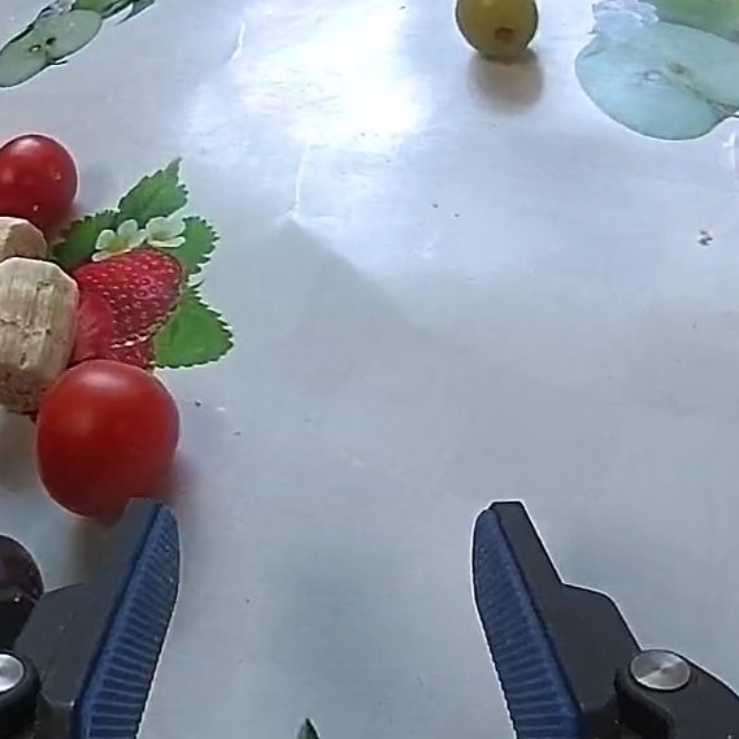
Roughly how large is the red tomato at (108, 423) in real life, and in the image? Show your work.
Actual span ≈ 3.4 cm
Edges: (90, 515), (120, 363)
Apparent span = √((120 − 90)² + (515 − 363)²) = 155 px
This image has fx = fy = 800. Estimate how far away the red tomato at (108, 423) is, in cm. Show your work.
Depth = focal length × actual span / apparent span = 800 × 3.4 / 155 = 17.5 cm
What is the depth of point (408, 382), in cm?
17.6
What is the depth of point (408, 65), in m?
0.25
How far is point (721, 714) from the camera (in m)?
0.07
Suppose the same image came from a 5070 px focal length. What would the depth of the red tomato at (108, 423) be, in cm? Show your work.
Depth = focal length × actual span / apparent span = 5070 × 3.4 / 155 = 111.2 cm
